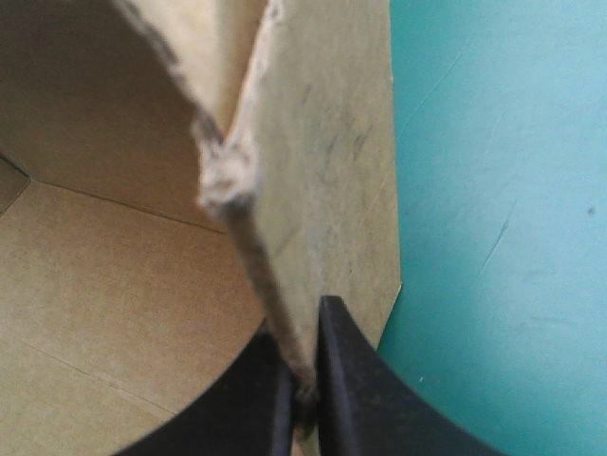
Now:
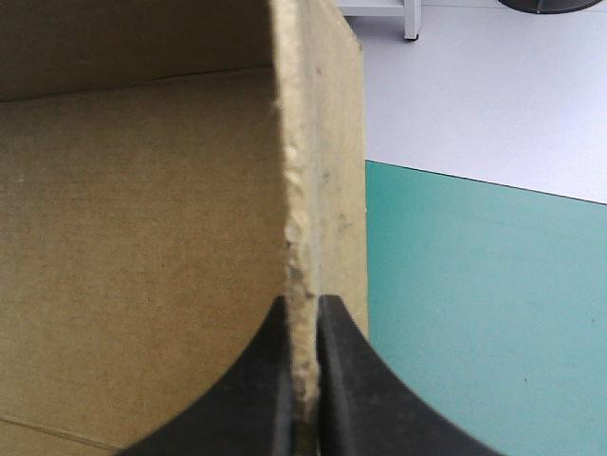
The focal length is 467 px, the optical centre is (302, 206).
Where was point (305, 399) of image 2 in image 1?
moved
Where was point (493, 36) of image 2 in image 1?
out of view
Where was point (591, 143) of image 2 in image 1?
out of view
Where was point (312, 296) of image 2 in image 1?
moved
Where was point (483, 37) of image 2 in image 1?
out of view
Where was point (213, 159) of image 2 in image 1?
out of view
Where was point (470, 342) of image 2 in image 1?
out of view
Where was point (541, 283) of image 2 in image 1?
out of view
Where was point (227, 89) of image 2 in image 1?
out of view
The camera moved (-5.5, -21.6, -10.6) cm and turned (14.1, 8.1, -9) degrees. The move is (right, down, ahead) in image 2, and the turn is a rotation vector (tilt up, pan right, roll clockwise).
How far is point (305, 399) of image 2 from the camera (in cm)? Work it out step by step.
Match in image 1: it moved, so can't triangulate
Depth ≈ 9.7 cm
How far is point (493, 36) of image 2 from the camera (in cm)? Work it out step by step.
Match in image 1: out of view, so can't triangulate
Depth ≈ 217.4 cm
